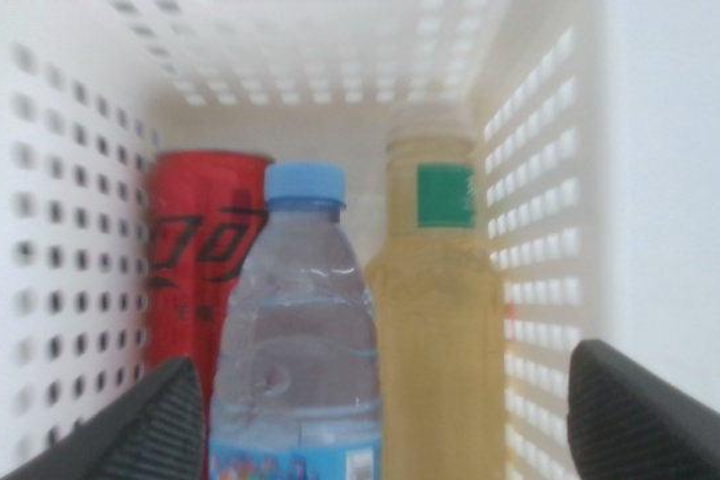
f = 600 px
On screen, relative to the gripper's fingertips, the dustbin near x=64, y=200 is higher.
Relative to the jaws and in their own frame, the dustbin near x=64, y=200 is 114 mm to the left, 4 mm up and 109 mm forward.
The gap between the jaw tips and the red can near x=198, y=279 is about 161 mm.
